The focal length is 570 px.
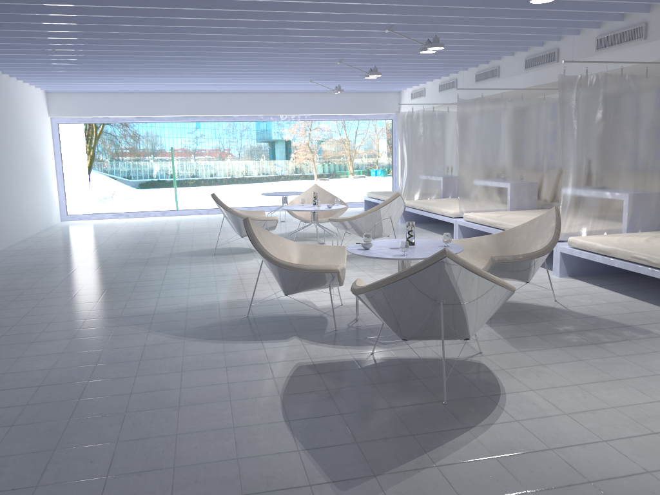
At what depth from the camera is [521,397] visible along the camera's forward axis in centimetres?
282

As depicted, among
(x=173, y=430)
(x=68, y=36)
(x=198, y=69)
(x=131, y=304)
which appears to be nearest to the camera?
(x=173, y=430)

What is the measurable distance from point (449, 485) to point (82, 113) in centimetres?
1078

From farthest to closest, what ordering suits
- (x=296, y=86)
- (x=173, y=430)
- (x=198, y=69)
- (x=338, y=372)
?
1. (x=296, y=86)
2. (x=198, y=69)
3. (x=338, y=372)
4. (x=173, y=430)

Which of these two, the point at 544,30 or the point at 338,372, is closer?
the point at 338,372

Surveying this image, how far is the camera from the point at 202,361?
3.42 metres

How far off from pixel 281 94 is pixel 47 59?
521 cm

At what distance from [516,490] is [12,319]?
393cm

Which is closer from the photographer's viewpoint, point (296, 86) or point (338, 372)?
point (338, 372)

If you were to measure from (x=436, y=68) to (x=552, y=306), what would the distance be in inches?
223

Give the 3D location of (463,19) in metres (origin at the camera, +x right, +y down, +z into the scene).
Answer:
(1.35, -2.30, 5.78)

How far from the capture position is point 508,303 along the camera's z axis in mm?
4541

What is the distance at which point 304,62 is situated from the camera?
7.91 meters

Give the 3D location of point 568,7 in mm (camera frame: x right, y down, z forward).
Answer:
(2197, -2209, 5259)

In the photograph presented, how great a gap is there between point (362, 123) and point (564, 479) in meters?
12.5

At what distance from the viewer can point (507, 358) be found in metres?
3.36

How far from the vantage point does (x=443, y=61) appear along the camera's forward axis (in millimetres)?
8329

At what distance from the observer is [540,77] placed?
7231 mm

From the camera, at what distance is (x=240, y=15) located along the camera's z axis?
5304 millimetres

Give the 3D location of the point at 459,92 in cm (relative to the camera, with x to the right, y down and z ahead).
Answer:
(215, -257, 949)

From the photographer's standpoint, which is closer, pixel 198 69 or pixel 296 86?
pixel 198 69

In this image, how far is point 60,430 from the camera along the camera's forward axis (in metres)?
2.59

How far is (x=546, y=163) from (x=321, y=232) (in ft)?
11.1
